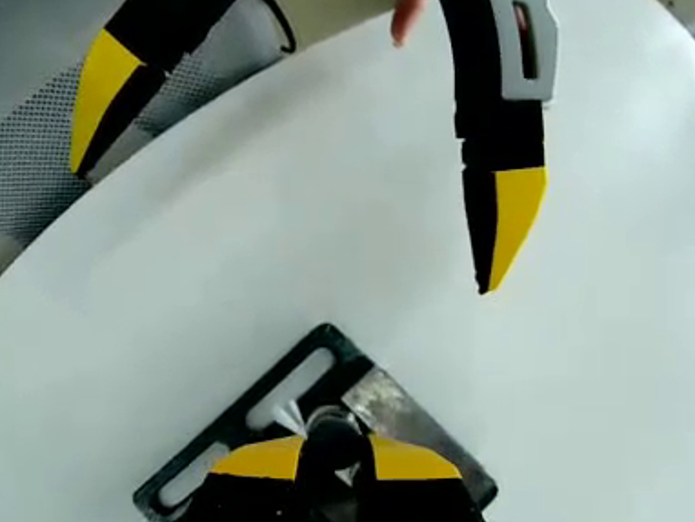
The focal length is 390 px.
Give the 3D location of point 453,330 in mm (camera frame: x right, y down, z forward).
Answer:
(57, 37, 200)

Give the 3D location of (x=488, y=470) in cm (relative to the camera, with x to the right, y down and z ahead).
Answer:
(7.9, 11.5, 18.2)

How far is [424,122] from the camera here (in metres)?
0.230

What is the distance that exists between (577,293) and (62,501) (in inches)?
13.64

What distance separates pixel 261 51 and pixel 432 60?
0.394 feet

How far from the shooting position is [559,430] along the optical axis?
0.189 m

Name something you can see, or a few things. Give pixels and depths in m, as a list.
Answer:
- stopper [333,435]: 0.114 m

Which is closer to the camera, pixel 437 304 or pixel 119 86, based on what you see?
pixel 119 86

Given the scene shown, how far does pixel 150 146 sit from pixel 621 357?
0.334 m

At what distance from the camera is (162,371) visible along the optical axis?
0.182 metres

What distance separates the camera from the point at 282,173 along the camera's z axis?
214 mm

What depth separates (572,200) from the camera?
8.92 inches

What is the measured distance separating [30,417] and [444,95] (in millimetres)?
344

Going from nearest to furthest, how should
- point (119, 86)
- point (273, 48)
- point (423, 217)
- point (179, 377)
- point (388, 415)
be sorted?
point (119, 86) < point (388, 415) < point (179, 377) < point (423, 217) < point (273, 48)

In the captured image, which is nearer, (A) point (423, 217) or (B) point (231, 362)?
(B) point (231, 362)

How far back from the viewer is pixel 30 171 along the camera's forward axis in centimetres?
19.6

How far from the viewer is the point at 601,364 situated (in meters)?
0.201

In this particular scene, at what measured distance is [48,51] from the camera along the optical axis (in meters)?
0.161
